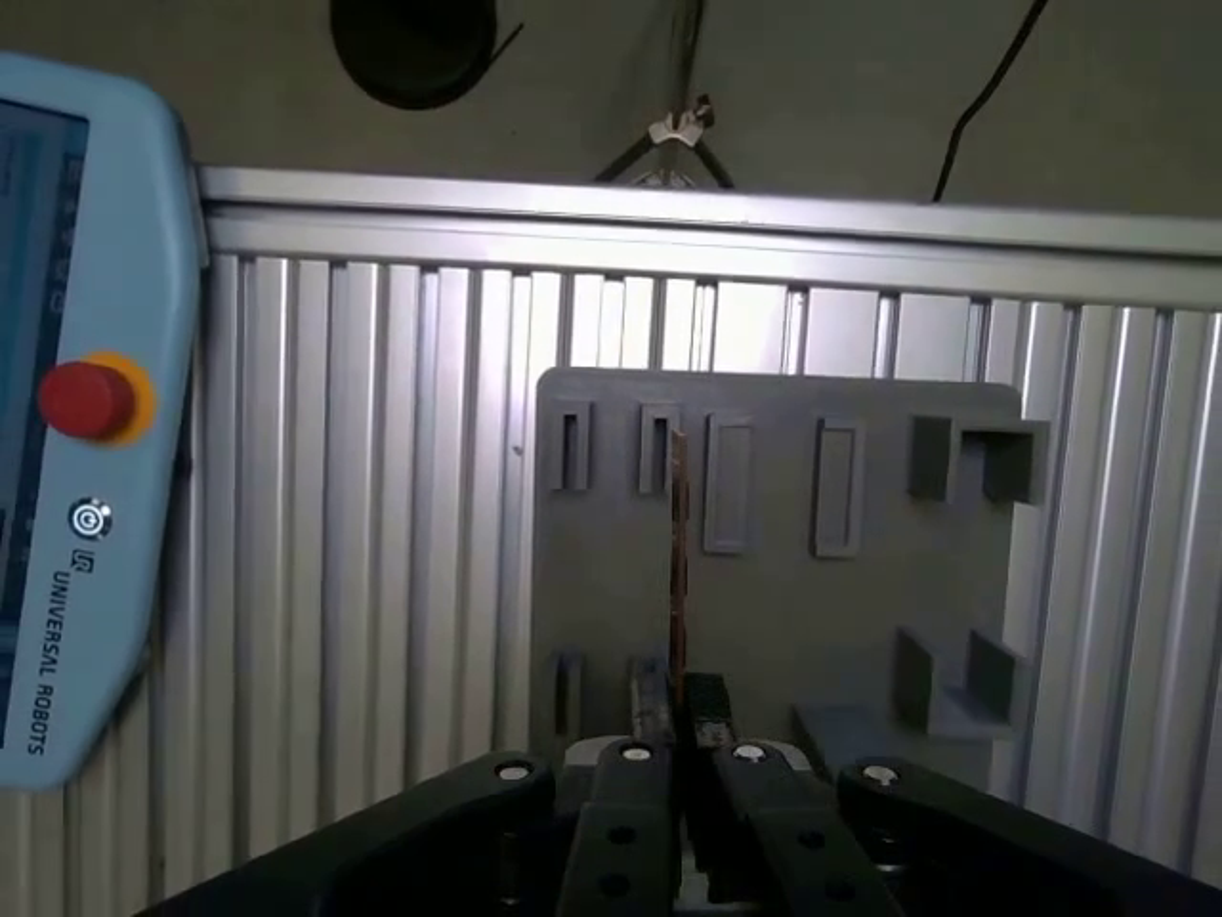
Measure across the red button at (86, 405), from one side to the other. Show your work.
True size ≈ 2.8 cm
Edges: (86, 363), (86, 438)
Size in pixels = 438 − 363 = 75 px
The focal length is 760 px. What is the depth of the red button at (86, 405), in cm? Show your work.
Depth = focal length × true size / size in pixels = 760 × 2.8 / 75 = 28.4 cm
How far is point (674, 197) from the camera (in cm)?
31.9
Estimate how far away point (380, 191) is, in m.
0.320
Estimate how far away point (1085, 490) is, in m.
0.329
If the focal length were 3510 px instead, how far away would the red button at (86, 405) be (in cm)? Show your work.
Depth = focal length × true size / size in pixels = 3510 × 2.8 / 75 = 131.0 cm
